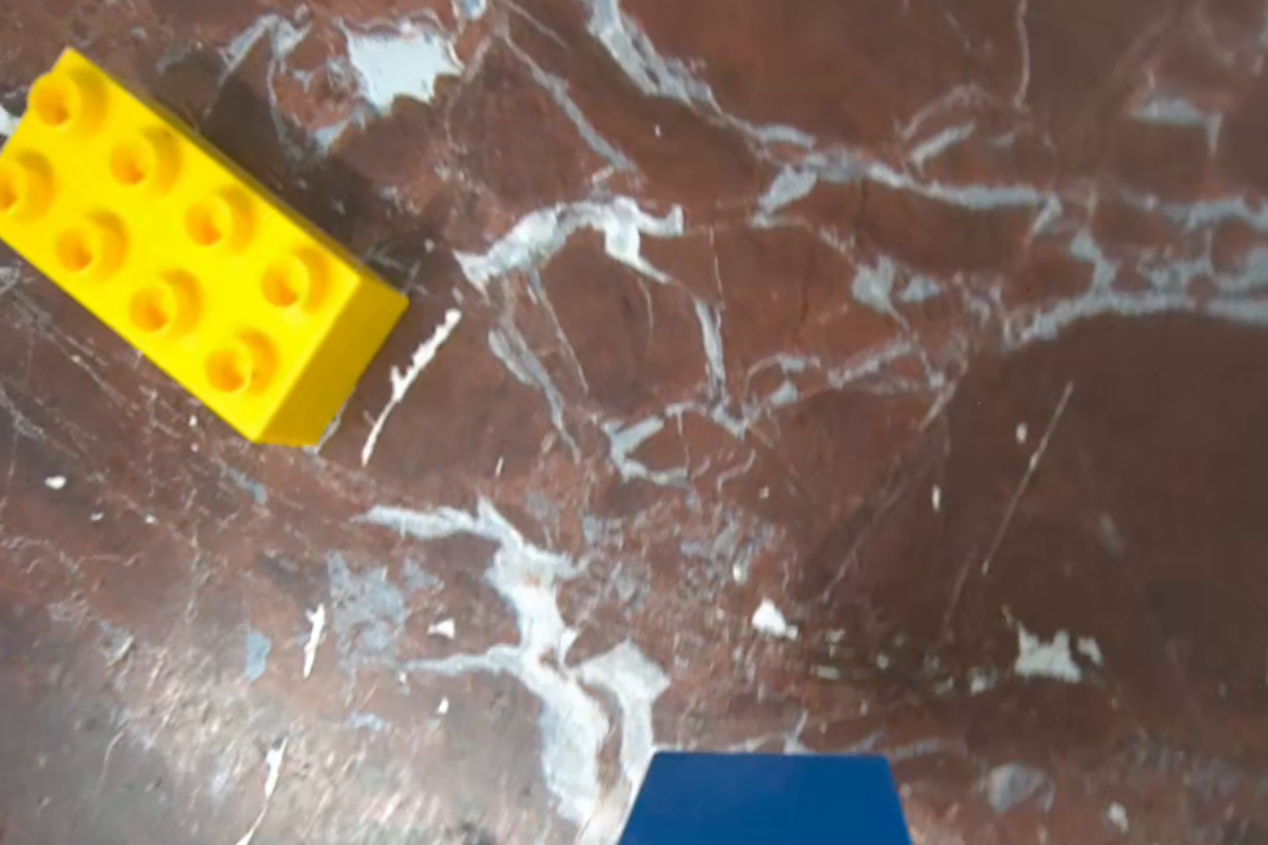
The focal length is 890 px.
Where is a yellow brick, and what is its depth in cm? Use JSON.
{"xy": [112, 199], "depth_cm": 15.0}
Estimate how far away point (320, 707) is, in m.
0.168
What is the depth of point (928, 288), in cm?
16.1
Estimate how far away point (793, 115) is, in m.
0.162
